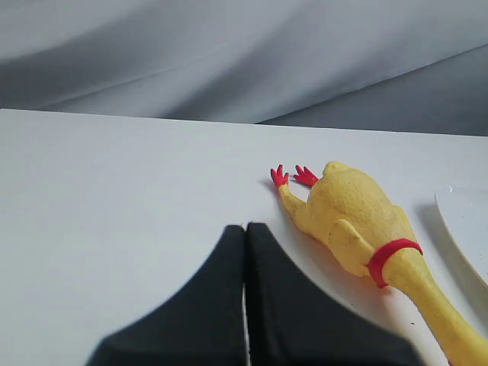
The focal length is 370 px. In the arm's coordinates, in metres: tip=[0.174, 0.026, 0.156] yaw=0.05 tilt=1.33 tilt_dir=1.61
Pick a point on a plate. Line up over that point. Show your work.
Plate: pixel (467, 229)
Going straight down, the gripper lands: below the picture
Gap right in the picture ≈ 0.249 m
Gap up in the picture ≈ 0.222 m
Picture right, in the arm's axes = (cos(yaw), sin(yaw)) = (cos(0.05), sin(0.05)) = (0.999, 0.050)
Picture up, in the arm's axes = (-sin(yaw), cos(yaw)) = (-0.050, 0.999)
Move = gap right · picture right + gap up · picture up = 0.249 · (0.999, 0.050) + 0.222 · (-0.050, 0.999) = (0.238, 0.234) m
Goal = tip + move = (0.174, 0.026) + (0.238, 0.234) = (0.412, 0.260) m
Distance to move = √(0.238² + 0.234²) = 0.334 m
Already lined up (within 0.02 m)? 0.334 ≥ 0.02, so no
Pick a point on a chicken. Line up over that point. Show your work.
Chicken: pixel (355, 217)
Going straight down, the gripper lands: below the picture
Gap right in the picture ≈ 0.104 m
Gap up in the picture ≈ 0.172 m
Picture right, in the arm's axes = (cos(yaw), sin(yaw)) = (cos(0.05), sin(0.05)) = (0.999, 0.050)
Picture up, in the arm's axes = (-sin(yaw), cos(yaw)) = (-0.050, 0.999)
Move = gap right · picture right + gap up · picture up = 0.104 · (0.999, 0.050) + 0.172 · (-0.050, 0.999) = (0.095, 0.177) m
Goal = tip + move = (0.174, 0.026) + (0.095, 0.177) = (0.269, 0.203) m
Distance to move = √(0.095² + 0.177²) = 0.201 m
Already lined up (within 0.02 m)? 0.201 ≥ 0.02, so no
